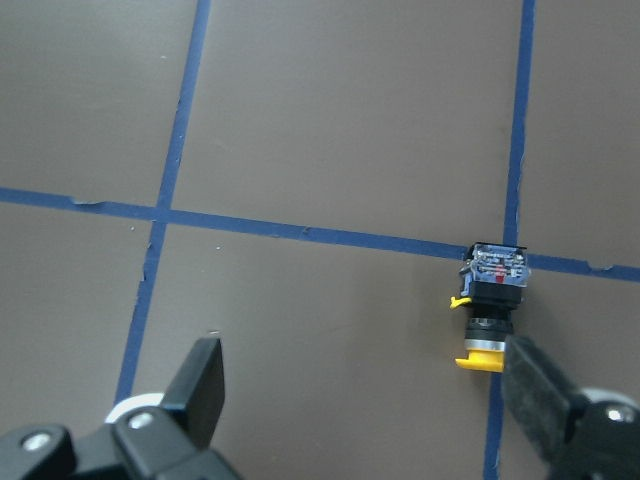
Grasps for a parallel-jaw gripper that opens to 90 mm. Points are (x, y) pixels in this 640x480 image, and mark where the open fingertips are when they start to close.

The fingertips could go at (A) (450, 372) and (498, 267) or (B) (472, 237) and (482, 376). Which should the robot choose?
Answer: B

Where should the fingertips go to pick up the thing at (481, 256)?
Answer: [[434, 289], [523, 319]]

